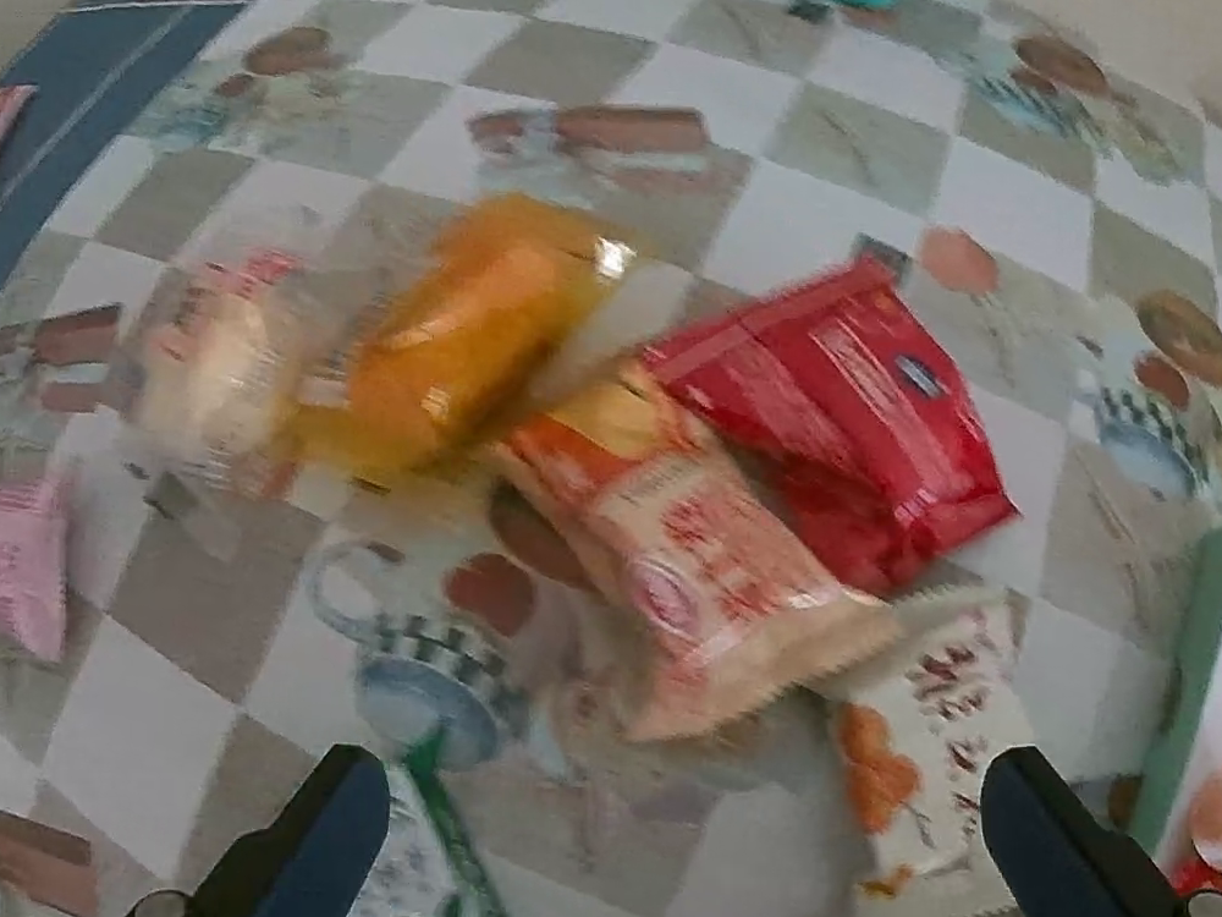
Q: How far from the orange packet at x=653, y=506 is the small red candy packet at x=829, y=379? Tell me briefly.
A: I'd say 54 millimeters.
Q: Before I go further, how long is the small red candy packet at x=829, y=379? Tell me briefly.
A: It's about 82 millimeters long.
